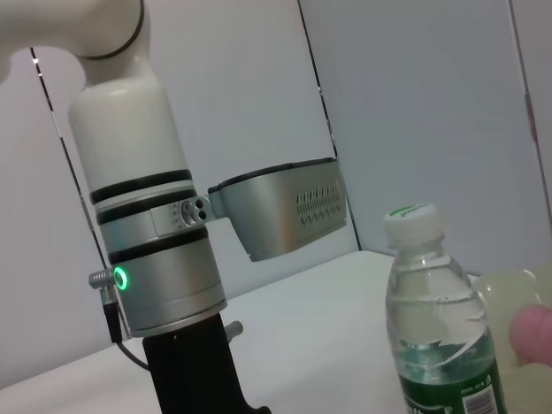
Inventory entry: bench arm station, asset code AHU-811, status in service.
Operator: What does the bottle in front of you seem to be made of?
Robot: Clear plastic
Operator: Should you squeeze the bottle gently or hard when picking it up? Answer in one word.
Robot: Gently
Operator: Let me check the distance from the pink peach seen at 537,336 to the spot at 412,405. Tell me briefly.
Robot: Looks like 15 centimeters.
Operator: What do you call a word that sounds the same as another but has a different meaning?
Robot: It is called a homophone.
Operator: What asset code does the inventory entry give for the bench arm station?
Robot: AHU-811
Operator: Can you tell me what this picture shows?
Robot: A white and silver robot arm with a green light stands near a clear bottle with a green label, with a rounded pink object at the right edge.
